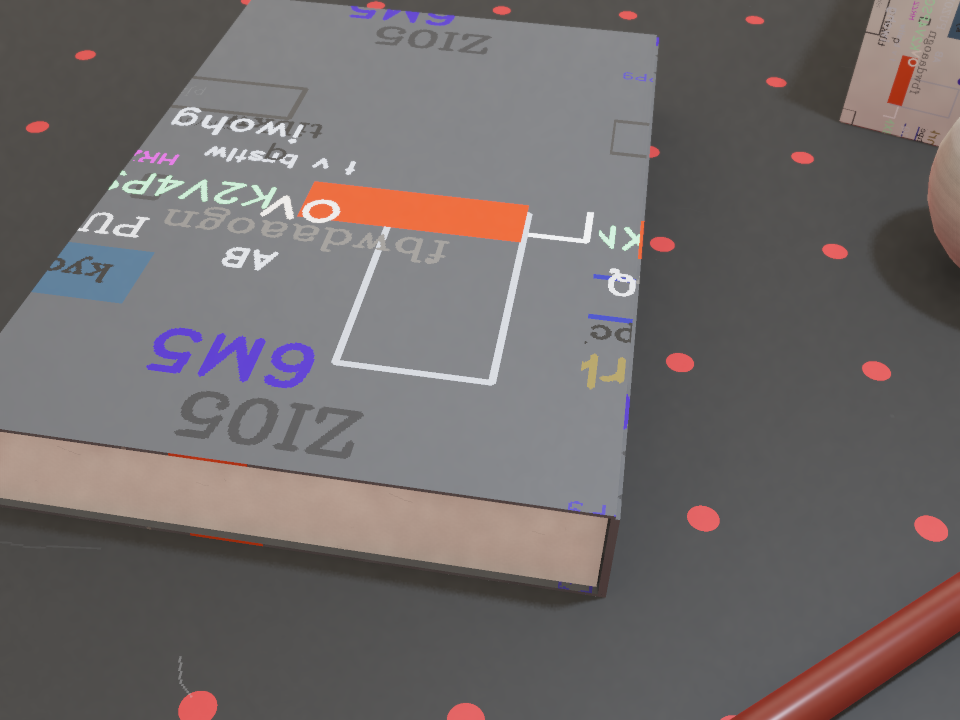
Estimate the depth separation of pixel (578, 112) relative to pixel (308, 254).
roughly 60 mm
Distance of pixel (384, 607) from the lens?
roughly 243 mm
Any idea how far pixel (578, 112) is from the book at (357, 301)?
roughly 120 mm
